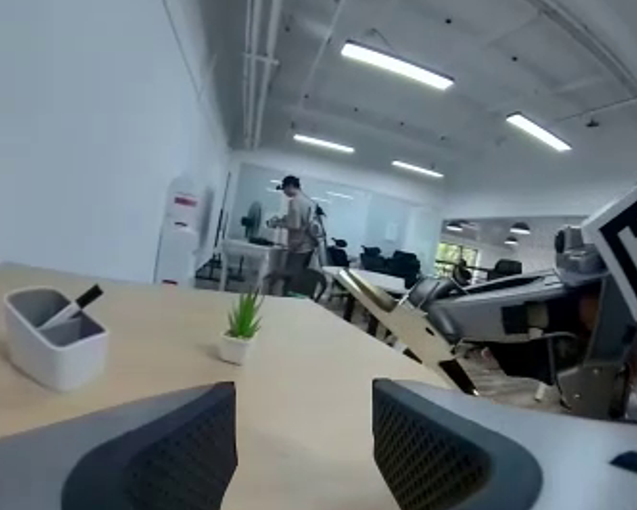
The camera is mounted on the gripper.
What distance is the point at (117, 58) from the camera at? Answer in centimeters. 98.5 cm
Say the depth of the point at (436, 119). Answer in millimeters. 4881 mm
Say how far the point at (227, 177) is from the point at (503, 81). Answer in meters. 4.618 m
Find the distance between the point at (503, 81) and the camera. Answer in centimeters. 335.8 cm
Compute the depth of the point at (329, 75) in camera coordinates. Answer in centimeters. 416.8 cm
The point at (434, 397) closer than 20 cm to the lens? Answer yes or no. Yes
